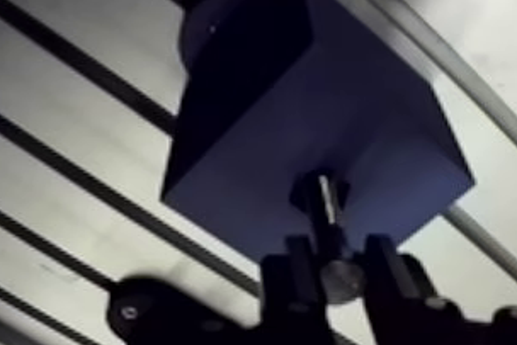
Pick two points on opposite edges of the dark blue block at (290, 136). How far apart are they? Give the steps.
True span ~ 10.0 cm
Opposite edges: (198, 55), (405, 237)
Span in the image = sqrt((405 - 198)**2 + (237 - 55)**2) = 276 px
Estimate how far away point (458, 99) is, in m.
0.261
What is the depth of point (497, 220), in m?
0.297
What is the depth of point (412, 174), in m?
0.201
